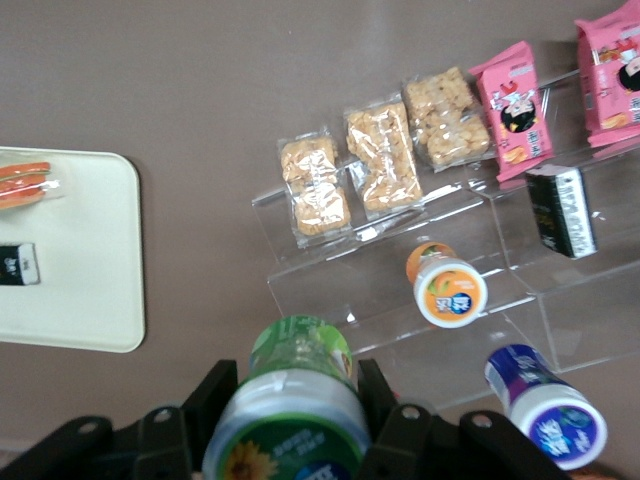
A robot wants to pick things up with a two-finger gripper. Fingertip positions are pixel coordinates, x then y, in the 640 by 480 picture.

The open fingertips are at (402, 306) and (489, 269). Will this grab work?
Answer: Yes

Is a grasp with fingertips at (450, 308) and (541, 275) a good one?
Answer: No

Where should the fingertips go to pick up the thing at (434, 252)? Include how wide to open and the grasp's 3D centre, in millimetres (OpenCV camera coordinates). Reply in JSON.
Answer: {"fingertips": [[406, 308], [482, 259]], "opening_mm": 76, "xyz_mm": [103, 38, 331]}

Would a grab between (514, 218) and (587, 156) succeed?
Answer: Yes

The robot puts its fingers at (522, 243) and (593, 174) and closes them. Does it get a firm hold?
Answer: Yes

